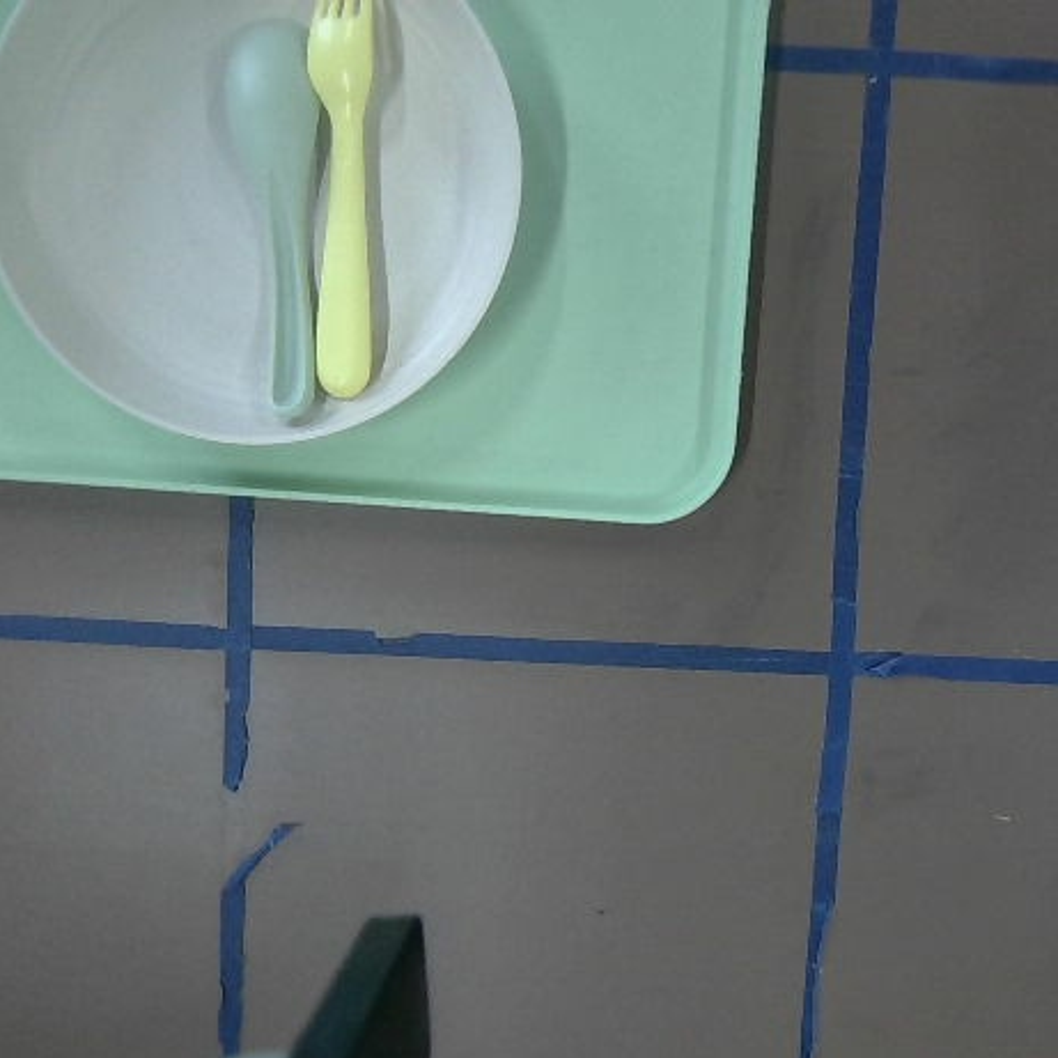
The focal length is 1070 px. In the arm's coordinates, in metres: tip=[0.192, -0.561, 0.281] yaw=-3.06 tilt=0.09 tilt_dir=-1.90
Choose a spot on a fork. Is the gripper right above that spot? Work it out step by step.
Fork: at (340, 40)
Going straight down, the gripper lands at: (677, 678)
Gap right in the image ≈ -0.118 m
Gap up in the image ≈ 0.243 m
Image right, in the arm's axes = (cos(yaw), sin(yaw)) = (cos(-3.06), sin(-3.06)) = (-0.997, -0.082)
Image up, in the arm's axes = (-sin(yaw), cos(yaw)) = (0.082, -0.997)
Move = gap right × image right + gap up × image up = -0.118 × (-0.997, -0.082) + 0.243 × (0.082, -0.997) = (0.138, -0.233) m
New position = tip + move = (0.192, -0.561) + (0.138, -0.233) = (0.330, -0.794) m
Distance to move = √(0.138² + (-0.233)²) = 0.271 m
Lined up (within 0.02 m)? 0.271 ≥ 0.02, so no
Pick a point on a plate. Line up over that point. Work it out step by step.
Plate: at (111, 193)
Going straight down, the gripper lands at: (677, 678)
Gap right in the image ≈ -0.214 m
Gap up in the image ≈ 0.197 m
Image right, in the arm's axes = (cos(yaw), sin(yaw)) = (cos(-3.06), sin(-3.06)) = (-0.997, -0.082)
Image up, in the arm's axes = (-sin(yaw), cos(yaw)) = (0.082, -0.997)
Move = gap right × image right + gap up × image up = -0.214 × (-0.997, -0.082) + 0.197 × (0.082, -0.997) = (0.230, -0.179) m
New position = tip + move = (0.192, -0.561) + (0.230, -0.179) = (0.422, -0.740) m
Distance to move = √(0.230² + (-0.179)²) = 0.291 m
Already lined up (within 0.02 m)? 0.291 ≥ 0.02, so no
